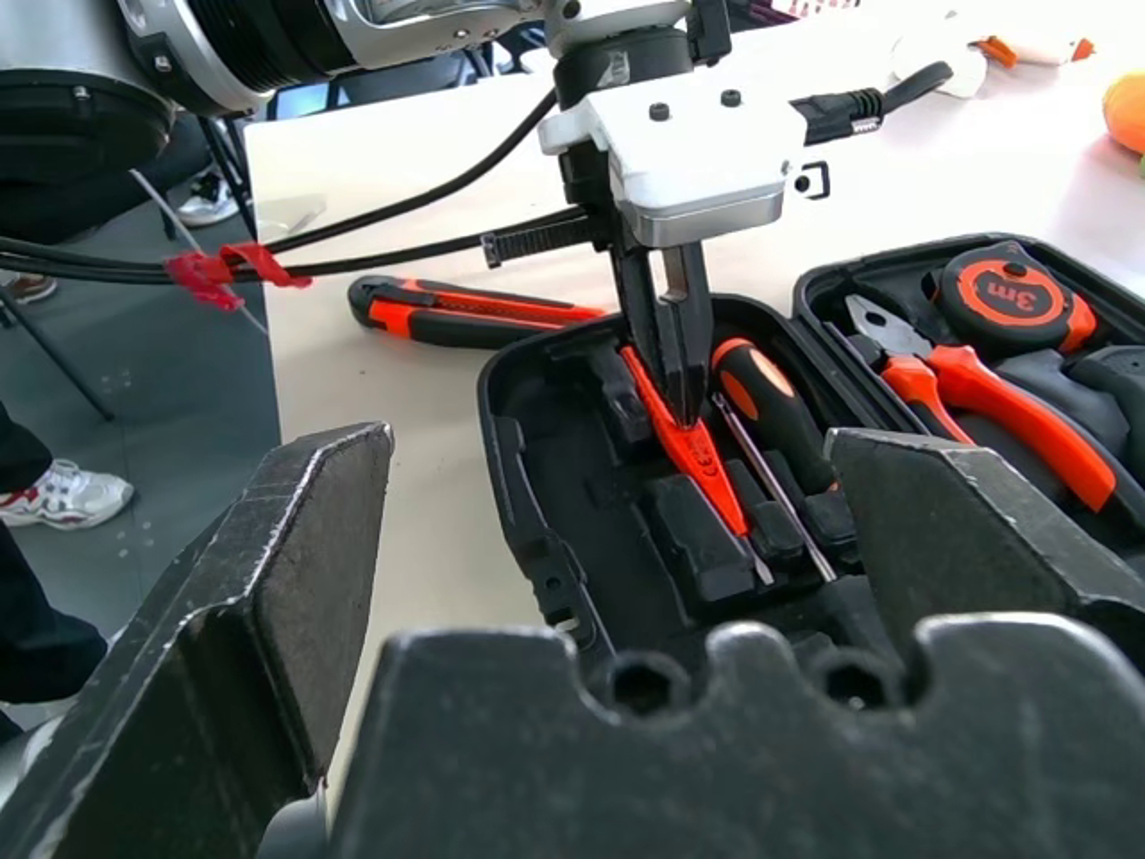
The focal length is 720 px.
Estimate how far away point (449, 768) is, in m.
0.044
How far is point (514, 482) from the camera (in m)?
0.259
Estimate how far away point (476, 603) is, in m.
0.252
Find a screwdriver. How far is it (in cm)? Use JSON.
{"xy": [764, 398], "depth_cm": 28.3}
